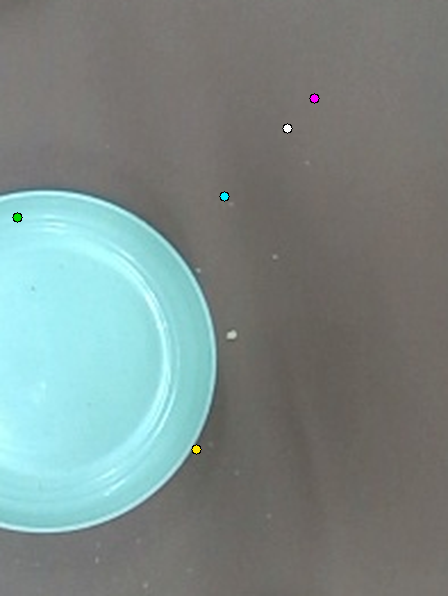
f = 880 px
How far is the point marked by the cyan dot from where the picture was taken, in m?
0.569 m

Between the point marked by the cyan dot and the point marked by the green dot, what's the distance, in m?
0.134 m

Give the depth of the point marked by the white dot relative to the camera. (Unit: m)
0.584 m

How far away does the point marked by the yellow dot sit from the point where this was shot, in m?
0.551 m

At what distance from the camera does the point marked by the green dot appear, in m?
0.514 m

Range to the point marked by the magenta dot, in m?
0.591 m

